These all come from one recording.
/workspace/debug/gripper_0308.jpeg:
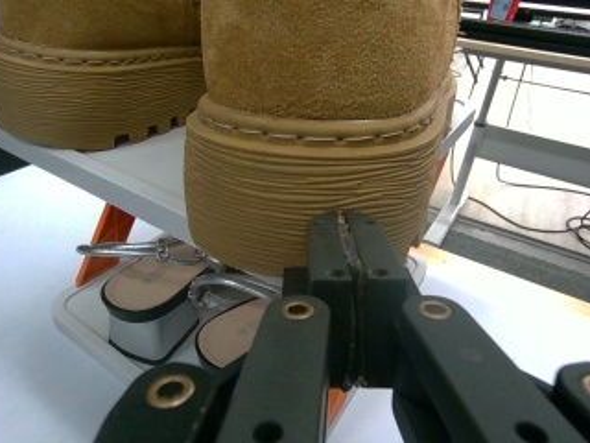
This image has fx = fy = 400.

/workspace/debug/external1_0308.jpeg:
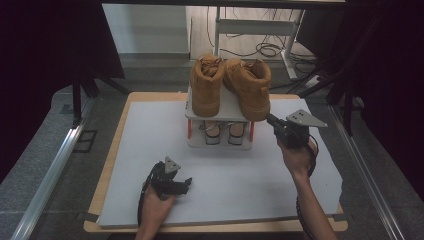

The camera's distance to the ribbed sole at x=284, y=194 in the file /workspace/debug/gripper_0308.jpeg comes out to 0.109 meters.
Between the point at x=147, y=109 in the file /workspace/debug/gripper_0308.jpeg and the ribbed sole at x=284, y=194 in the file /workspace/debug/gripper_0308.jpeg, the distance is 0.138 meters.
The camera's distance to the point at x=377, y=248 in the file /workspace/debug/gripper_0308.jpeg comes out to 0.086 meters.
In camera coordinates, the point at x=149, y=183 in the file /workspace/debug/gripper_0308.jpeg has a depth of 0.177 meters.
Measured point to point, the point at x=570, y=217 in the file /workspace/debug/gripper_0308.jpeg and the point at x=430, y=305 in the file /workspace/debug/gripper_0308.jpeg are 2.076 meters apart.
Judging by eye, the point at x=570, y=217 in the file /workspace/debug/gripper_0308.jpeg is 1.754 meters from the camera.
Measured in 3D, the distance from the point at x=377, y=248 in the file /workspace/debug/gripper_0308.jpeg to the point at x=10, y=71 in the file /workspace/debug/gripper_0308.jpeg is 0.192 meters.
